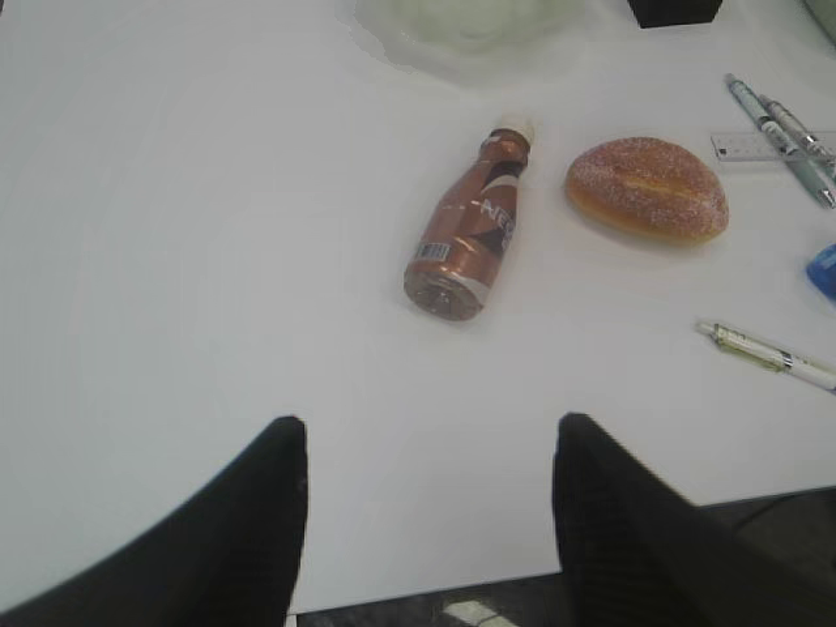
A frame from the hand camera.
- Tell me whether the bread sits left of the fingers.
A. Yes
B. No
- B. No
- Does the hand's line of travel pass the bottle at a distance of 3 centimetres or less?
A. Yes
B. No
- B. No
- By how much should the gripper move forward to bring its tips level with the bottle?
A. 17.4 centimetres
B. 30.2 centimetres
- B. 30.2 centimetres
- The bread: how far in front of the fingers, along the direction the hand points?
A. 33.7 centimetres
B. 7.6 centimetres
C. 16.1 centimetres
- A. 33.7 centimetres
